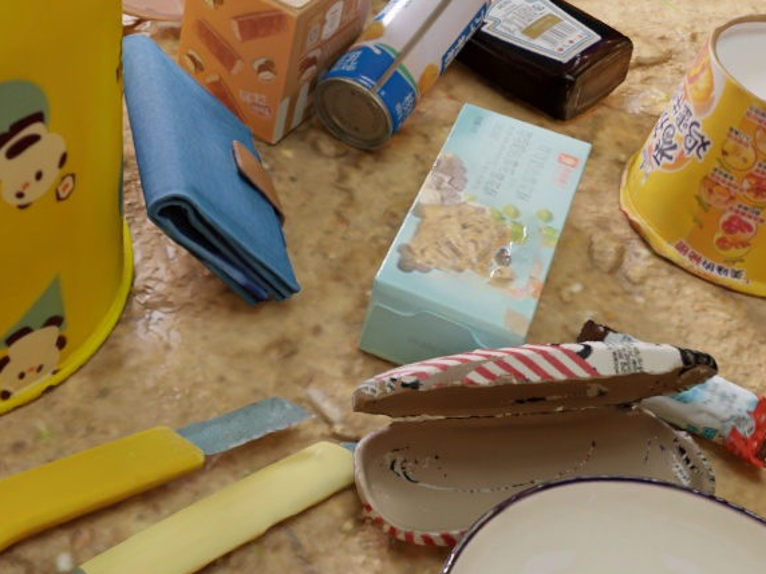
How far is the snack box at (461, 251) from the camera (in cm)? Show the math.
Edge pixels: (487, 109), (400, 364)
Real size ≈ 14.0 cm
Size in pixels = √((487 - 400)² + (364 - 109)²) = 269 px
Focal length ≈ 1230 px
Distance = focal length × real size / size in pixels = 1230 × 14.0 / 269 = 64.0 cm
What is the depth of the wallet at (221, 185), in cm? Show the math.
Edge pixels: (127, 35), (293, 295)
Real size ≈ 15.9 cm
Size in pixels = √((293 - 127)² + (295 - 35)²) = 308 px
Distance = focal length × real size / size in pixels = 1230 × 15.9 / 308 = 63.5 cm
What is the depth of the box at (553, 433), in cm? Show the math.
Edge pixels: (359, 440), (717, 371)
Real size ≈ 15.7 cm
Size in pixels = √((717 - 359)² + (440 - 371)²) = 365 px
Distance = focal length × real size / size in pixels = 1230 × 15.7 / 365 = 52.9 cm
